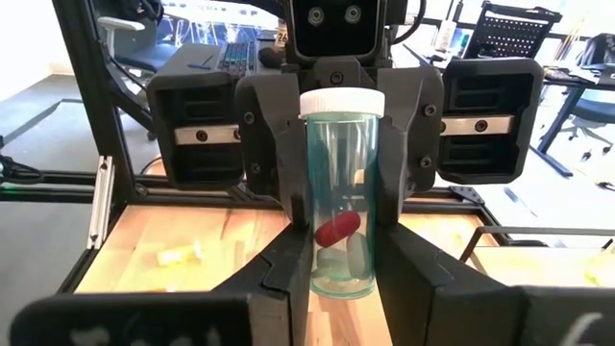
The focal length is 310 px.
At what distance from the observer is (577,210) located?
2189mm

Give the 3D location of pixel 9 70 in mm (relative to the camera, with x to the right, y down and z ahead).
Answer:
(-2617, -882, 2639)

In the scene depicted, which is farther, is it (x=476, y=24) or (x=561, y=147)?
(x=561, y=147)

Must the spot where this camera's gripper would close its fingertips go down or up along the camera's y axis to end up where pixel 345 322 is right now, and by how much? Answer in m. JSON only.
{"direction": "down", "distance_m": 0.195}

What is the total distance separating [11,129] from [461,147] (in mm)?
3074

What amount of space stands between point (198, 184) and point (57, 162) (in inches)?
94.33

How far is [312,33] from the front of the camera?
0.158 meters

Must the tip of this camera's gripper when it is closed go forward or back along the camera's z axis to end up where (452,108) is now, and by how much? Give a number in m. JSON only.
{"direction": "forward", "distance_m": 0.045}

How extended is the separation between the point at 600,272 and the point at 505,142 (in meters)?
0.357

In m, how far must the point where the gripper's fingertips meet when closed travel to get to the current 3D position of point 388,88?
0.077

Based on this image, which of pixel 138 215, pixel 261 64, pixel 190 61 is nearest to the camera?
pixel 138 215

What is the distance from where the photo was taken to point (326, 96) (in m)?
0.102

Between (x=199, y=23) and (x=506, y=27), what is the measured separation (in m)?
2.648

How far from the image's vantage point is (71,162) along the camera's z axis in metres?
1.988

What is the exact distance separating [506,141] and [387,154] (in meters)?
0.093

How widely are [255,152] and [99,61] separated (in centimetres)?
42.5

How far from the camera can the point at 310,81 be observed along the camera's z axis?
161 mm

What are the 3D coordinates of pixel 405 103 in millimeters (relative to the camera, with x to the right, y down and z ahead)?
(43, -33, 145)

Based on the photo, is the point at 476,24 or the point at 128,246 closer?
the point at 128,246

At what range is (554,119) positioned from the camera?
2.766m

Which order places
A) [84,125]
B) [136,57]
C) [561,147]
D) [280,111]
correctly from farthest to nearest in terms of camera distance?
1. [561,147]
2. [84,125]
3. [136,57]
4. [280,111]

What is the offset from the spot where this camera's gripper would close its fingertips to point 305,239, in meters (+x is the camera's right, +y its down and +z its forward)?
(-0.013, 0.000, -0.024)

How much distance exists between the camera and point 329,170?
103 mm

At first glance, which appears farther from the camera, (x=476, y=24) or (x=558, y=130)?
(x=558, y=130)

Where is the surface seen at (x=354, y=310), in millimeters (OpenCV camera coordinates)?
(59, 205, 462)

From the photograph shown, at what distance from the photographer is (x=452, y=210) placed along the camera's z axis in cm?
67.5

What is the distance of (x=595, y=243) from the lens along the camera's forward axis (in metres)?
0.416
